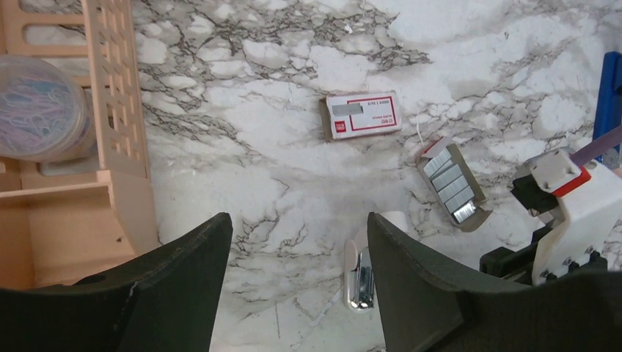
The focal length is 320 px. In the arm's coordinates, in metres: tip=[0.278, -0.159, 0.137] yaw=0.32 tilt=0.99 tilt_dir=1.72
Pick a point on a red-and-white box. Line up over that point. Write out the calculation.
Red-and-white box: pixel (359, 115)
Going straight down, the gripper lands at: (265, 216)
Error right in the image ~ 0.077 m
Error up in the image ~ 0.087 m
Image right, in the arm's axes = (cos(yaw), sin(yaw)) = (cos(0.32), sin(0.32)) = (0.949, 0.315)
Image up, in the arm's axes = (-sin(yaw), cos(yaw)) = (-0.315, 0.949)
Move = error right * image right + error up * image up = 0.077 * (0.949, 0.315) + 0.087 * (-0.315, 0.949) = (0.046, 0.107) m
Goal = tip + move = (0.278, -0.159) + (0.046, 0.107) = (0.324, -0.052) m
Length of the move = sqrt(0.046**2 + 0.107**2) = 0.116 m
Lined up before moving (within 0.02 m)? 0.116 >= 0.02, so no
